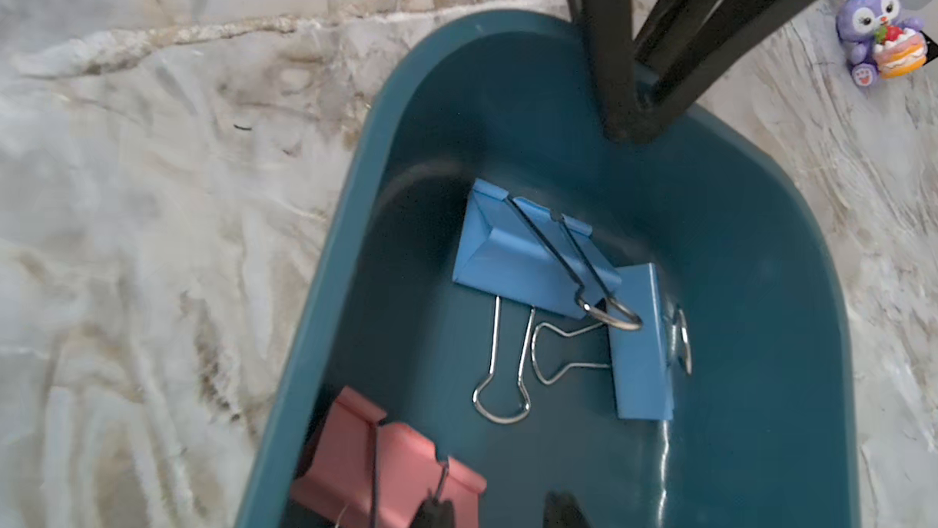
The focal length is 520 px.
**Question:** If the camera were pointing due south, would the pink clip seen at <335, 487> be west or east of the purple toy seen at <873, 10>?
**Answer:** East

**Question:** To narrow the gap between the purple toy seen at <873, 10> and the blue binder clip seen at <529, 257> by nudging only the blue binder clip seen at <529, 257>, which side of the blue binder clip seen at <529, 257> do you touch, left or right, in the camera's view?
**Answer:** Left

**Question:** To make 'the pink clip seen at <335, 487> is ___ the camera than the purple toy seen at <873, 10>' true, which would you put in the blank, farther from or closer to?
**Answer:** Closer to

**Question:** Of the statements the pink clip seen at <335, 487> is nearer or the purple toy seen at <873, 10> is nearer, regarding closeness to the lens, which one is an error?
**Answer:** The purple toy is nearer

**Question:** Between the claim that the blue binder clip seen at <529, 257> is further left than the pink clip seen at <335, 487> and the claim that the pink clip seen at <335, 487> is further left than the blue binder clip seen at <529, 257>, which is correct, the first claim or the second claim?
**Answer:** The second claim

